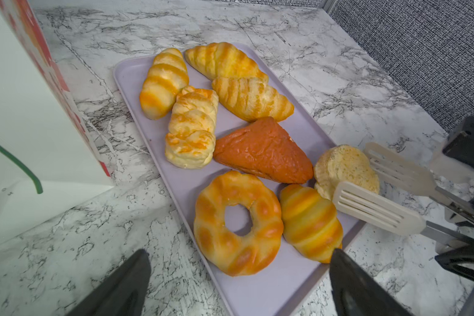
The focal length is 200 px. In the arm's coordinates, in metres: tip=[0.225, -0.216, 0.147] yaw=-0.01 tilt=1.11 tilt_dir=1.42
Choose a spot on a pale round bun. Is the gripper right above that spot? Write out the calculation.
Pale round bun: pixel (345, 165)
Where the gripper would land: (196, 282)
Error right in the image ≈ 0.175 m
Error up in the image ≈ 0.122 m
Image right, in the arm's axes = (cos(yaw), sin(yaw)) = (cos(-0.01), sin(-0.01)) = (1.000, -0.010)
Image up, in the arm's axes = (-sin(yaw), cos(yaw)) = (0.010, 1.000)
Move = error right * image right + error up * image up = 0.175 * (1.000, -0.010) + 0.122 * (0.010, 1.000) = (0.176, 0.120) m
Goal = tip + move = (0.225, -0.216) + (0.176, 0.120) = (0.401, -0.096) m
Distance to move = sqrt(0.176^2 + 0.120^2) = 0.213 m
Lined up (within 0.02 m)? 0.213 >= 0.02, so no
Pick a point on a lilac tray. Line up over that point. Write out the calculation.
Lilac tray: pixel (132, 83)
Where the gripper would land: (196, 282)
Error right in the image ≈ -0.123 m
Error up in the image ≈ 0.237 m
Image right, in the arm's axes = (cos(yaw), sin(yaw)) = (cos(-0.01), sin(-0.01)) = (1.000, -0.010)
Image up, in the arm's axes = (-sin(yaw), cos(yaw)) = (0.010, 1.000)
Move = error right * image right + error up * image up = -0.123 * (1.000, -0.010) + 0.237 * (0.010, 1.000) = (-0.121, 0.238) m
Goal = tip + move = (0.225, -0.216) + (-0.121, 0.238) = (0.104, 0.022) m
Distance to move = sqrt((-0.121)^2 + 0.238^2) = 0.267 m
Lined up already (within 0.02 m)? 0.267 >= 0.02, so no
